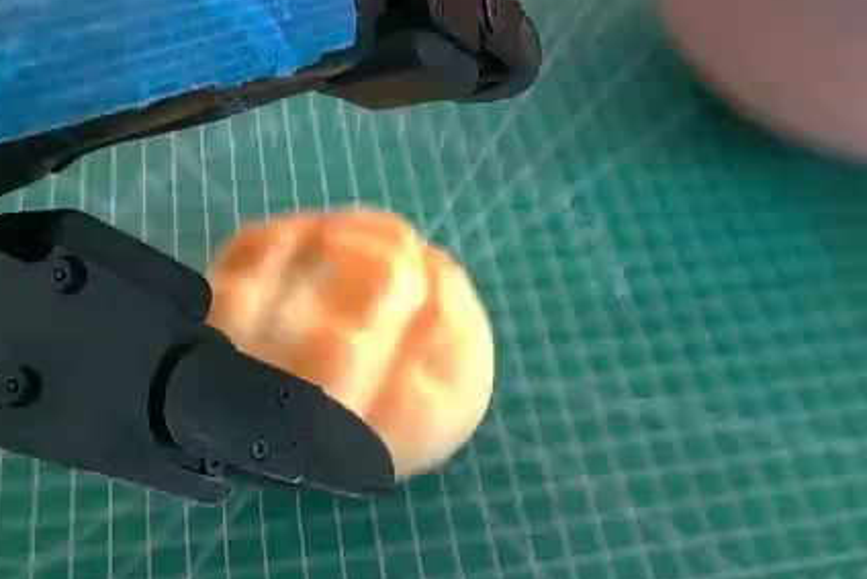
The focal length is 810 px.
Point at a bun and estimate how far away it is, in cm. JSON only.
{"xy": [358, 330], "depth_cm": 17.7}
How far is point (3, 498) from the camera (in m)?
0.20
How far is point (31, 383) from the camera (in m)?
0.08
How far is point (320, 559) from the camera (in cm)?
20.2
